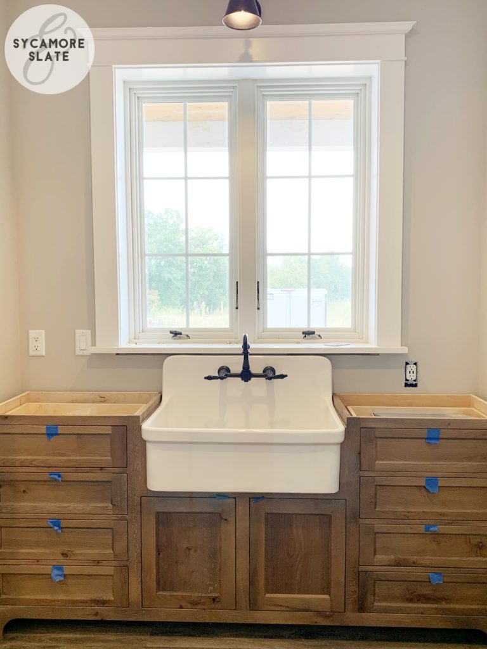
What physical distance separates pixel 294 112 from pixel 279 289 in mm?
860

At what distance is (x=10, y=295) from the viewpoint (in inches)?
74.3

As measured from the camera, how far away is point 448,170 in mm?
1842

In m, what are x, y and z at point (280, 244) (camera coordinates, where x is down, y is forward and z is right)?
(-0.40, 2.05, 0.18)

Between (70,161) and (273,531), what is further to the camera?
(70,161)

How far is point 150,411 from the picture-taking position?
1.72 metres

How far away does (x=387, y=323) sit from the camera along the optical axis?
6.15 feet

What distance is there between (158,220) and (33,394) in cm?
102

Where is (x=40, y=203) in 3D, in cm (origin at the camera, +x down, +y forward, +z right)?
(-56, 192, -93)

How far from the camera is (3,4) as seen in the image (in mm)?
1818

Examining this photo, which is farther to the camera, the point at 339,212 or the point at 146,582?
the point at 339,212

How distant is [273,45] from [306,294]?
1.10 meters

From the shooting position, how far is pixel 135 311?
2.08 m

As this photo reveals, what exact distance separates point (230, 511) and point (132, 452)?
44cm

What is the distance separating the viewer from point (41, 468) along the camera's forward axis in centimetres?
160

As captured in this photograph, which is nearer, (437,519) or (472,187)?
(437,519)

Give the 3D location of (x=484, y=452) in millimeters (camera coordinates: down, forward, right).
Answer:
(473, 1539, 893)

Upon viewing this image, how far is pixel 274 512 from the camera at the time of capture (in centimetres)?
157

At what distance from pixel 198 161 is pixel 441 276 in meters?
1.27

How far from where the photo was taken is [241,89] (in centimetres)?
195

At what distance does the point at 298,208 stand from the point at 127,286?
921 mm
